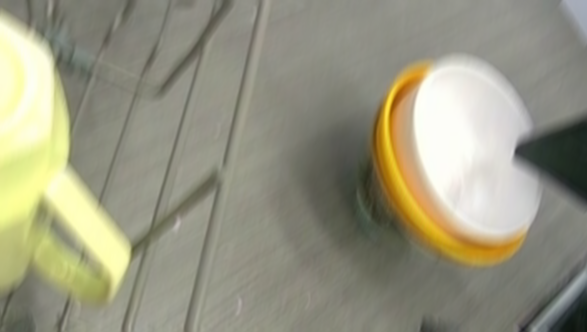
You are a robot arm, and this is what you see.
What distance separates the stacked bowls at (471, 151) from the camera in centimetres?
43.5
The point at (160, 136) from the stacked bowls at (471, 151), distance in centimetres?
18.4
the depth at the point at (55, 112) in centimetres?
22.7
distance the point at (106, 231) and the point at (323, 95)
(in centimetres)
28.4
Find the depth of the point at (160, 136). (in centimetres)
42.9
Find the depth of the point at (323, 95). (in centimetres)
51.9
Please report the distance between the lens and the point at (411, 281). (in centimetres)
49.3
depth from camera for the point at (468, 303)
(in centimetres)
51.4
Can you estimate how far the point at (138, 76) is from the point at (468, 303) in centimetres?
27.6
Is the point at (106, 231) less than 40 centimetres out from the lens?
yes
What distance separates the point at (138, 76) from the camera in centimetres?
43.8
